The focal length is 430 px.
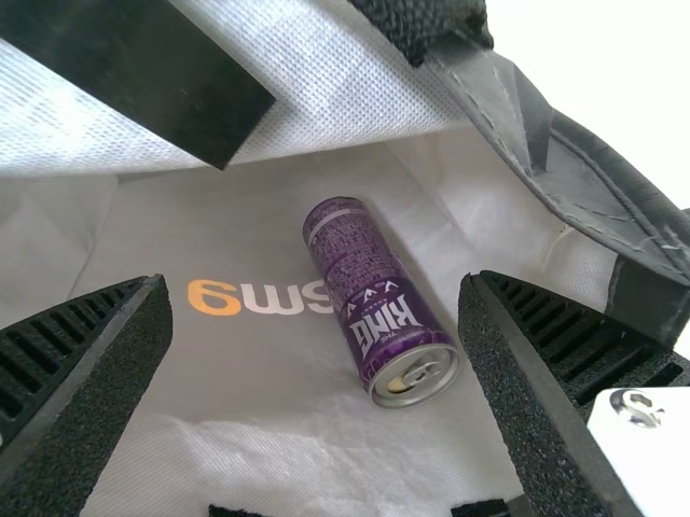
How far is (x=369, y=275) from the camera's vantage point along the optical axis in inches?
11.07

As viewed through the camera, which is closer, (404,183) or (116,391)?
(116,391)

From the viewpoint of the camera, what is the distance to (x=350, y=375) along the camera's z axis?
11.19 inches

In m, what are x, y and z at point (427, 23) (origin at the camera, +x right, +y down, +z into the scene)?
(0.016, -0.046, 0.082)

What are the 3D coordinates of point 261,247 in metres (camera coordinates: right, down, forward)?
(-0.074, -0.009, 0.371)

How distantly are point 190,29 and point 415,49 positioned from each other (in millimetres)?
47

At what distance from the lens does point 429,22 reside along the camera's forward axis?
0.08m

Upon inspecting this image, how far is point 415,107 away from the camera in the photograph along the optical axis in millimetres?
124

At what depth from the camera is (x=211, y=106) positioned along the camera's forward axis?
0.327 feet

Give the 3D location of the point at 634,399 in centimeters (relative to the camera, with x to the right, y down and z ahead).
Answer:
(4.4, 2.2, 6.4)

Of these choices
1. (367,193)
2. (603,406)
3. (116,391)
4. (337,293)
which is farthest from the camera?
(367,193)

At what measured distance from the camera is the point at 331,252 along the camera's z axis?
314mm

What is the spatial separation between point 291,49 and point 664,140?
0.33 meters

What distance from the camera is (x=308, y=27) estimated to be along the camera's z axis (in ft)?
0.36

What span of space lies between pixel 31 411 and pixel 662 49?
1.245 feet

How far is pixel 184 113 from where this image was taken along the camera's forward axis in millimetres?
97

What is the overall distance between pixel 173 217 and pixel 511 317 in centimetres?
36.5

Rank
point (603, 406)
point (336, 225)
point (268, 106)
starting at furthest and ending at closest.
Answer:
point (336, 225) → point (268, 106) → point (603, 406)

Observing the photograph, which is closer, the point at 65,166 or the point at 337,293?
the point at 65,166

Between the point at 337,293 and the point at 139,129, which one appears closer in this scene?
the point at 139,129

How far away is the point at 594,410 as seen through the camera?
0.06 m

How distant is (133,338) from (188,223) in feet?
1.03

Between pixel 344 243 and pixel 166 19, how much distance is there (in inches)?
9.12
